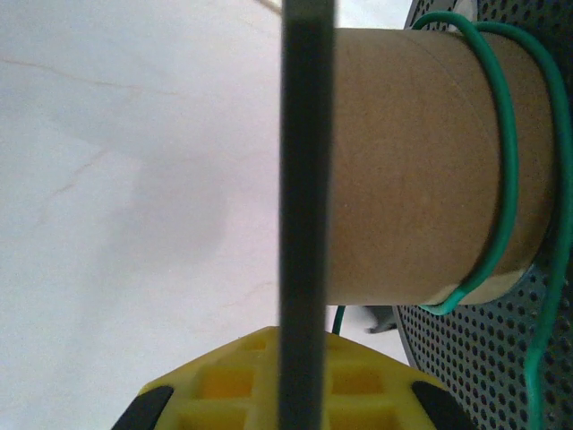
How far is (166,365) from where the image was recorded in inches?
13.69

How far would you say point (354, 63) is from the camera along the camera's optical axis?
0.08 metres

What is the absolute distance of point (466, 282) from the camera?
89 mm

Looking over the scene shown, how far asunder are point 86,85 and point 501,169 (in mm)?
351

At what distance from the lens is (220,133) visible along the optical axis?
0.37 metres

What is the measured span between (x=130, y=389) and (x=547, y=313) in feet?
1.18

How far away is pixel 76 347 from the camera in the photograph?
316 mm

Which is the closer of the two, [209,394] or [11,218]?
[209,394]

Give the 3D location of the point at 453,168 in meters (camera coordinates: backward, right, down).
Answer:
(-0.078, 0.037, -0.010)

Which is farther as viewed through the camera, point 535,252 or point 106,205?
point 106,205

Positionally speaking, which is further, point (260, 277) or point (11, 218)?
point (260, 277)

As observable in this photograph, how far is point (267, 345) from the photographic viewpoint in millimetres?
81

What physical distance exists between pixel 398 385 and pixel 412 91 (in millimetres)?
61

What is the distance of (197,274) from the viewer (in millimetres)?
361

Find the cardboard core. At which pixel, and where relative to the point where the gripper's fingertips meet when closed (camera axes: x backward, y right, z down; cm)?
[403,161], offset (1.7, 2.4, -4.6)

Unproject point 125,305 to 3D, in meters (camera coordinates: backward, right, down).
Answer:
(-0.333, -0.153, 0.086)

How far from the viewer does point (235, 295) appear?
14.89 inches

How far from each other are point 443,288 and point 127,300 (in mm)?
316
